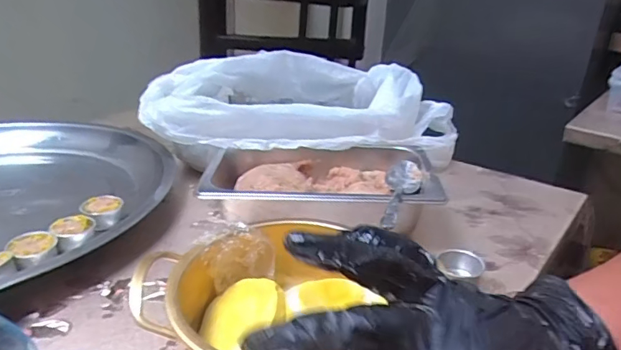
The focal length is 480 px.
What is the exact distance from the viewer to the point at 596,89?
4.094ft

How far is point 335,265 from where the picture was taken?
220 mm

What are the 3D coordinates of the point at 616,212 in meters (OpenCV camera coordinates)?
(1.114, 0.135, 1.745)

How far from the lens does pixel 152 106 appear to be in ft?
2.01

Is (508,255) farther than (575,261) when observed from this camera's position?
No

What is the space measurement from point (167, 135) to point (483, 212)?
0.41 m

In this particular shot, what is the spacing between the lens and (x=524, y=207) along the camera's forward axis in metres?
0.61

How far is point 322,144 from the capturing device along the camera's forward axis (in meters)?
0.60

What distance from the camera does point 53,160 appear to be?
2.354ft

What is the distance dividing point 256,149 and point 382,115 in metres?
0.17

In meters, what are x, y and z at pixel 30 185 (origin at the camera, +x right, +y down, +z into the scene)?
(-0.376, 0.014, 0.643)

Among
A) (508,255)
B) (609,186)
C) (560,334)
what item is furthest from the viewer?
(609,186)

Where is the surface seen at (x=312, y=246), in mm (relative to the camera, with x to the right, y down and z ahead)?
(1, 33, 219)

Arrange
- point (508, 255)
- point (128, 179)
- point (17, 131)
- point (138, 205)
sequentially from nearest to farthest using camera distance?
point (508, 255)
point (138, 205)
point (128, 179)
point (17, 131)

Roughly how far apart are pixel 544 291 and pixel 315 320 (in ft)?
0.47

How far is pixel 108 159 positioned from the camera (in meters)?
0.71

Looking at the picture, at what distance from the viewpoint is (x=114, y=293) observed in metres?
0.44

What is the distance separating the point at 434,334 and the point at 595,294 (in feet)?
0.40

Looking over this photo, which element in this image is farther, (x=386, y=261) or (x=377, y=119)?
(x=377, y=119)

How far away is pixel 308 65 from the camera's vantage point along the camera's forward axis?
75.7cm

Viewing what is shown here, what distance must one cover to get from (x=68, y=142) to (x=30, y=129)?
0.07 m

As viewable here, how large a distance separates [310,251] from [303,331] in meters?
0.04
